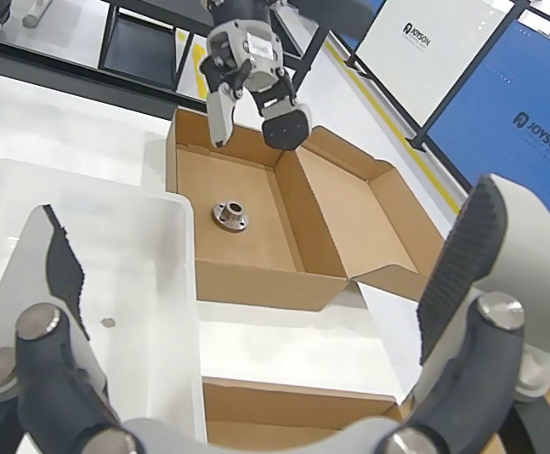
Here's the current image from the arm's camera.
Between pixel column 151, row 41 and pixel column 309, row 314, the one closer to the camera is pixel column 309, row 314.
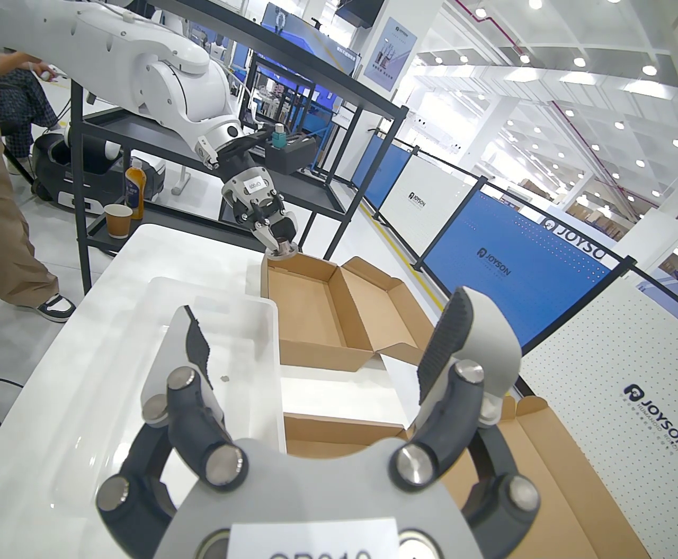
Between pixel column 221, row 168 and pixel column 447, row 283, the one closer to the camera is pixel column 221, row 168.
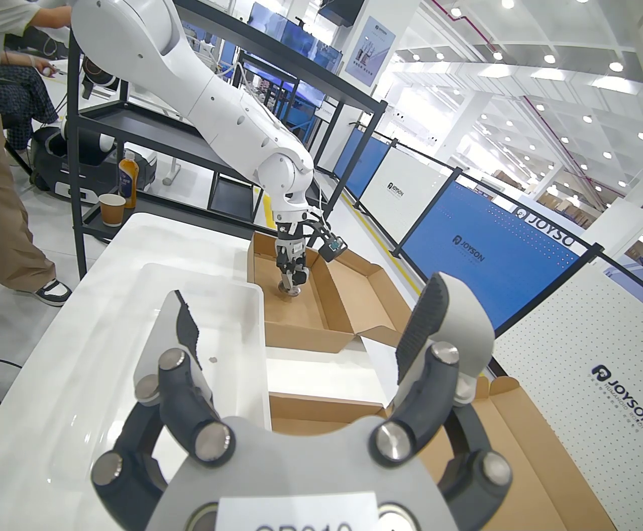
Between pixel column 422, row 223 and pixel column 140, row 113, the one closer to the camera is pixel column 140, row 113.
